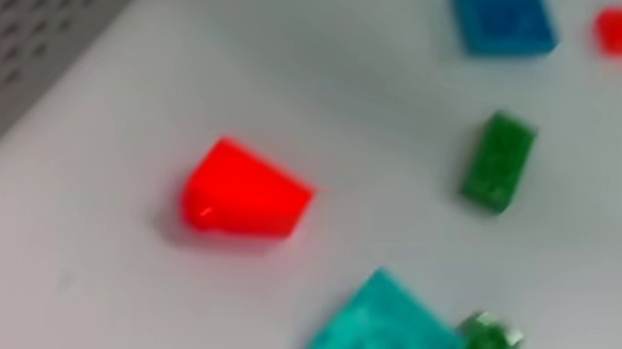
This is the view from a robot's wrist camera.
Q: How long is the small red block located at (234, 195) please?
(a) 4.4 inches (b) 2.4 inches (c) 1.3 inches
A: c
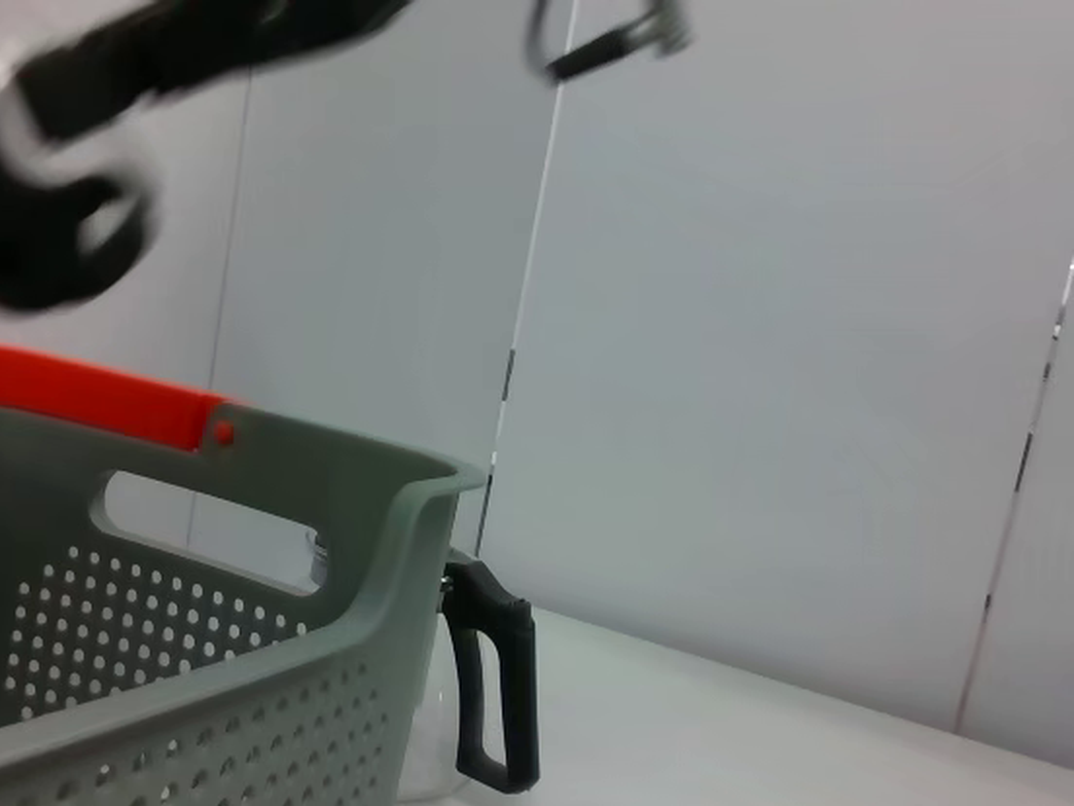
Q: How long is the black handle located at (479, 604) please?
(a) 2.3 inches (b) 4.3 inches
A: b
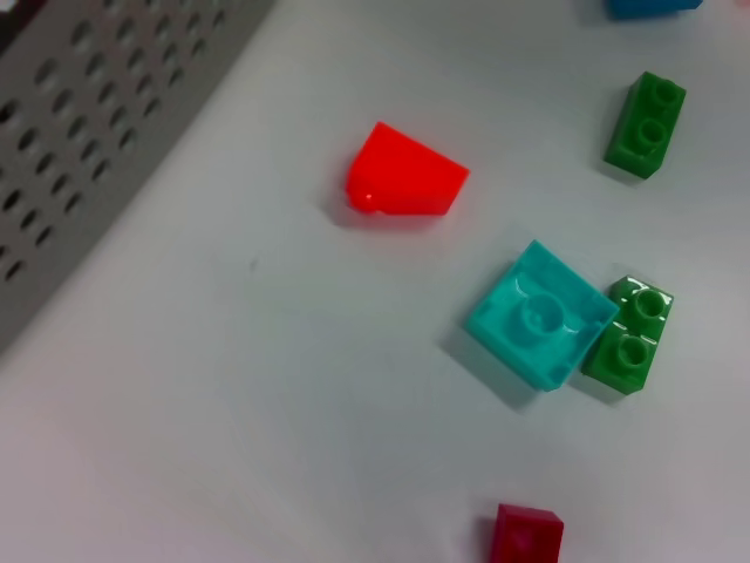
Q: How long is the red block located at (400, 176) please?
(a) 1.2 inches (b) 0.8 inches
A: a
